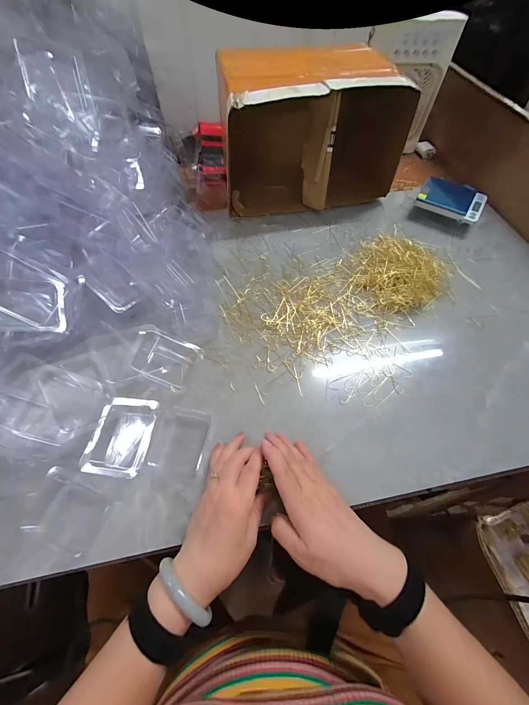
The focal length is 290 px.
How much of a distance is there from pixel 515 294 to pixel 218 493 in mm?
607

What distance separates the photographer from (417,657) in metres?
0.255

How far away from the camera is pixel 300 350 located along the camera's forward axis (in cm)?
44.7

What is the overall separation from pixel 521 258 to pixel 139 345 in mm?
736

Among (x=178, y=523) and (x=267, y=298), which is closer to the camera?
(x=178, y=523)

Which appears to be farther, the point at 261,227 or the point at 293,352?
the point at 261,227

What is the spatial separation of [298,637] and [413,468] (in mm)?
253

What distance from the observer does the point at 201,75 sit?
2.266ft

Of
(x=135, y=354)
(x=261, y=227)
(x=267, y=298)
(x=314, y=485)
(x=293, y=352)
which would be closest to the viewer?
(x=314, y=485)

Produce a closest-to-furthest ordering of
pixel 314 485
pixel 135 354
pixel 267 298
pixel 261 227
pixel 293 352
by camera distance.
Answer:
pixel 314 485 < pixel 135 354 < pixel 293 352 < pixel 267 298 < pixel 261 227

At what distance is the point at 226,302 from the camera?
19.50 inches

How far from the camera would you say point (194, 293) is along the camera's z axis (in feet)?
1.612

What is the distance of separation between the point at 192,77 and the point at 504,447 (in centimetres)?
96.6

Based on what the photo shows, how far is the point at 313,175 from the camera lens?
588mm

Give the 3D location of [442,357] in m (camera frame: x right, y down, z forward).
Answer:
(0.271, 0.008, 0.443)

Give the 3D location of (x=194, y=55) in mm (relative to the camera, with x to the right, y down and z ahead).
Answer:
(-160, -677, 661)

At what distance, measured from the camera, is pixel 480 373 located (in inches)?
17.04

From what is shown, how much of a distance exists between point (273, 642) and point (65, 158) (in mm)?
716

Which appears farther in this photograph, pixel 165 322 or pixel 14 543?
pixel 165 322

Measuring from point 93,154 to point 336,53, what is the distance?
0.498 meters

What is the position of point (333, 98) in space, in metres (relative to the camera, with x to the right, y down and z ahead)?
(0.117, -0.434, 0.495)

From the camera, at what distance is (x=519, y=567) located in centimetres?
56.7

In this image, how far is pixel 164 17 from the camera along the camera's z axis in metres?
0.603
